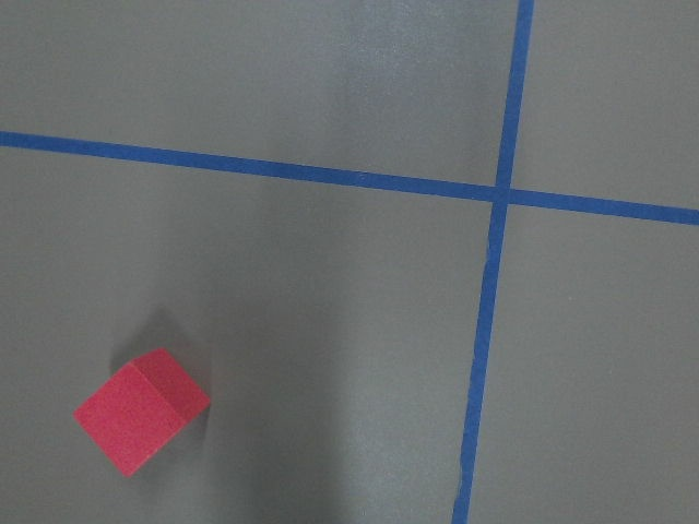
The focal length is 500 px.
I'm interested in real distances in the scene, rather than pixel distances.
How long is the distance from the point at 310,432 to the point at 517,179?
0.220m

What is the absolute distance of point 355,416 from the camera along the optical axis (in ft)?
1.119

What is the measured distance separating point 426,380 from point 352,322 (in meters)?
0.063

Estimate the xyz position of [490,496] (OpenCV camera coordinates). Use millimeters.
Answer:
(95, 159, 338)

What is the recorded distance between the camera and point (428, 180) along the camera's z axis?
13.23 inches

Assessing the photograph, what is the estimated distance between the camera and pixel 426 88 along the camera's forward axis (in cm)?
33.6

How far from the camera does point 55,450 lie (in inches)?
13.80

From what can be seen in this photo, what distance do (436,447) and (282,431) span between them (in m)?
0.105

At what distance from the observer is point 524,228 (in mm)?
334

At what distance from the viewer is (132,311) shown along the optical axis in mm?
346

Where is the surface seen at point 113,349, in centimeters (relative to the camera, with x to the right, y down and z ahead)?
(-16.3, 6.2, 34.7)

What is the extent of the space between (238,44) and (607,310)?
0.304m

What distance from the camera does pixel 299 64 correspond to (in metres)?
0.339

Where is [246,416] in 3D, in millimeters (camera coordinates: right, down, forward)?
(-71, 107, 344)

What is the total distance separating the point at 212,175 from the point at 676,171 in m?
0.308

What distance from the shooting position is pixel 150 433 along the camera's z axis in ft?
0.968

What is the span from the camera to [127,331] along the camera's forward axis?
34.7 cm

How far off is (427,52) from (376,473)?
0.933ft
